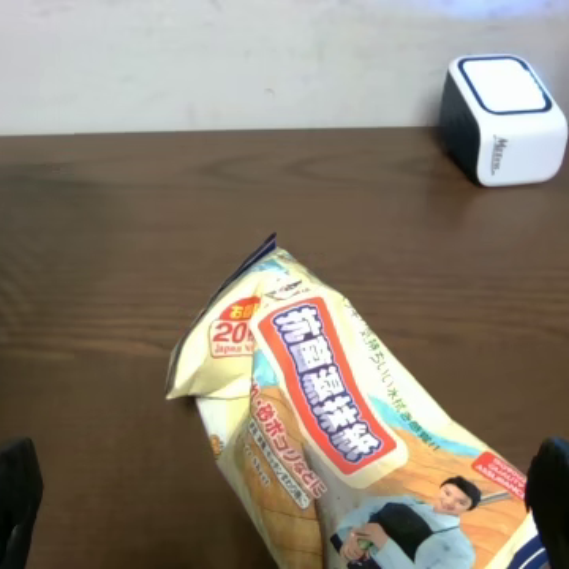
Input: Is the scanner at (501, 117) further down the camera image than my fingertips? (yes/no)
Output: No
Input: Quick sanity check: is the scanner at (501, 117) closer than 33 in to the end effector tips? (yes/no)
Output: Yes
